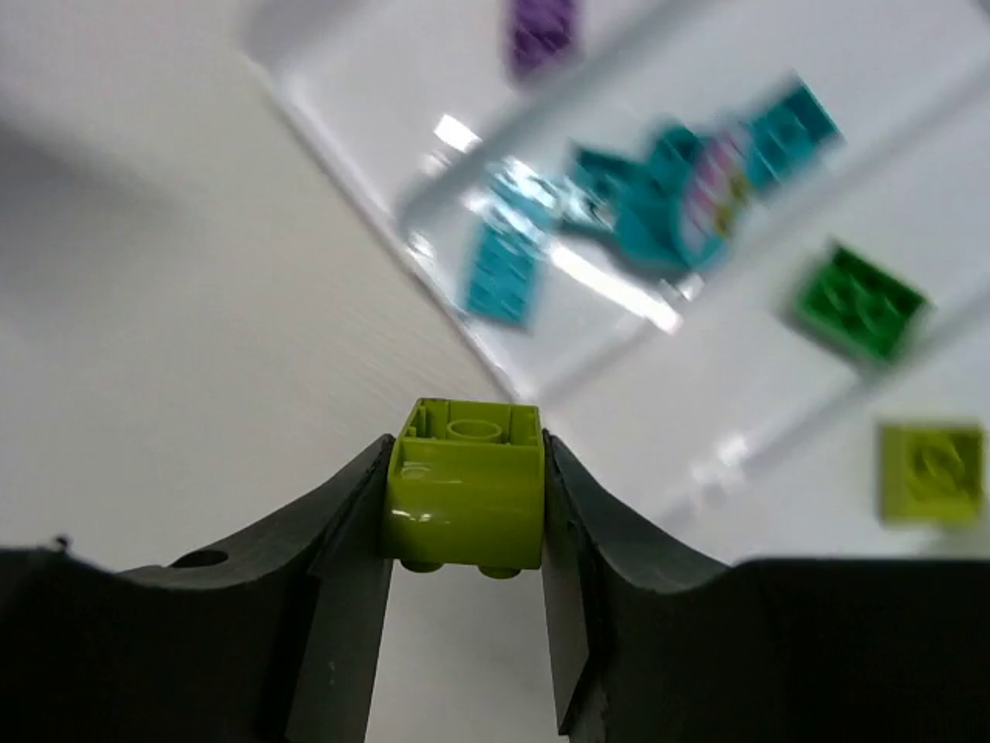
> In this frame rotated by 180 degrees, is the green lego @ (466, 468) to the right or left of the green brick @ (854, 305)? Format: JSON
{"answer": "right"}
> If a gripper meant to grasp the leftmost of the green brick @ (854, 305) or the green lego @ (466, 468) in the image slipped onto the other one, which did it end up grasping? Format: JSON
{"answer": "the green brick"}
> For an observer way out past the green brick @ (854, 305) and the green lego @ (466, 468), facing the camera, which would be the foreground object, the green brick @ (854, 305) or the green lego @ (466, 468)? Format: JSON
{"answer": "the green brick"}
